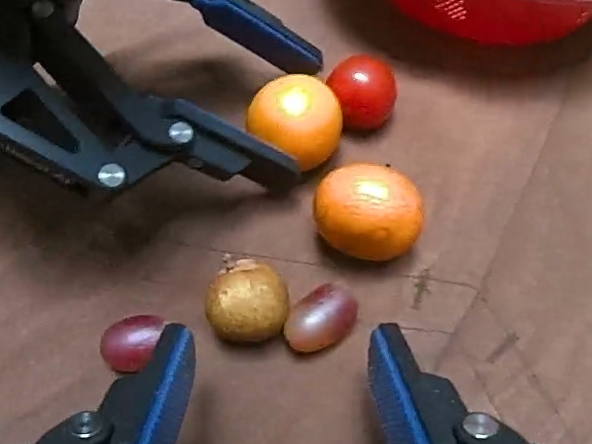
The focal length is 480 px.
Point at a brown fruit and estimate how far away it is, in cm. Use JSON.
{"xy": [246, 302], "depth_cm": 13.9}
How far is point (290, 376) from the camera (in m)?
0.149
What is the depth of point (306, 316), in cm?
14.4
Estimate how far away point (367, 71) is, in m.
0.186
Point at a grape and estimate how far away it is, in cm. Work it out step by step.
Pixel: (321, 318)
Opposite edges: (285, 342), (354, 298)
Size in the image = sqrt((354 - 285)^2 + (342 - 298)^2) = 82 px
Actual size: about 2.6 cm
Distance = focal length * actual size / size in the image = 480 * 2.6 / 82 = 15.2 cm
